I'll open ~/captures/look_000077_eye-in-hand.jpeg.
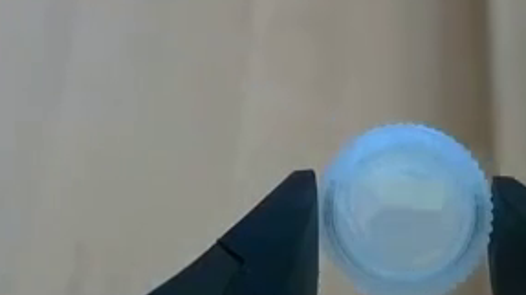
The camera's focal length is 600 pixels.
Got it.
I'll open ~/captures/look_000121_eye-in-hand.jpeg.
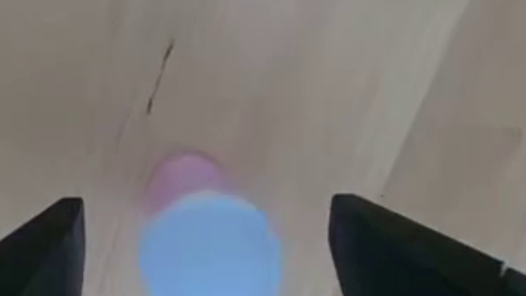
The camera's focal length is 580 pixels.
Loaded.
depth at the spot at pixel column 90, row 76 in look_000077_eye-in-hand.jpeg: 31.7 cm.
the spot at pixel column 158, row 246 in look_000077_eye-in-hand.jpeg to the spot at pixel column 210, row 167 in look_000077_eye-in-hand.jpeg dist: 4.3 cm.
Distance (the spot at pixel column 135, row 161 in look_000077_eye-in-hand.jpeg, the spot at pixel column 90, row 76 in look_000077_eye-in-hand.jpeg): 5.2 cm.
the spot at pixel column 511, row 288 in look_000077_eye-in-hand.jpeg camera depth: 8.7 cm.
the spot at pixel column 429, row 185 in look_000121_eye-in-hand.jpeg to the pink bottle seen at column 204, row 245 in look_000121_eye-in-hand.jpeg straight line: 9.9 cm.
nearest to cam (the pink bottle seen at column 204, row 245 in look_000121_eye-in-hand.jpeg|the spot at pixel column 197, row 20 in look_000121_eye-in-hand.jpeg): The pink bottle seen at column 204, row 245 in look_000121_eye-in-hand.jpeg.
